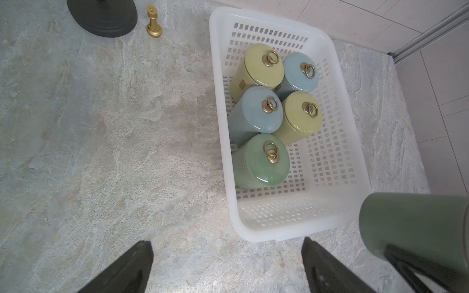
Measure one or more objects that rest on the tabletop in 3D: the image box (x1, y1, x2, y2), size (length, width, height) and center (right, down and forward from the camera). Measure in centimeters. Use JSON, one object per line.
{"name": "gold chess piece", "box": [147, 5, 162, 38], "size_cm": [2.3, 2.3, 4.5], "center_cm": [-15.6, -22.1, 32.0]}

